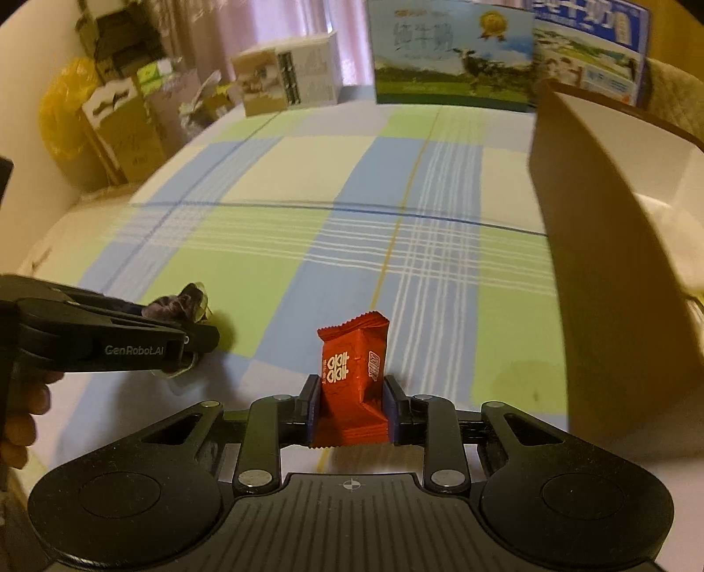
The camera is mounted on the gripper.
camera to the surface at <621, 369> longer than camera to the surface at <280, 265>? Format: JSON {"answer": false}
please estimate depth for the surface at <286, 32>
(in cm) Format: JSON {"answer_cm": 111.8}
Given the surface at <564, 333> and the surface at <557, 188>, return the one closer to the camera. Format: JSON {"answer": "surface at <564, 333>"}
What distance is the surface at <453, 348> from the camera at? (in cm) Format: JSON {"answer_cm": 20.5}
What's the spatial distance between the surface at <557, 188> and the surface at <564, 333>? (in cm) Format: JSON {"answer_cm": 12.5}
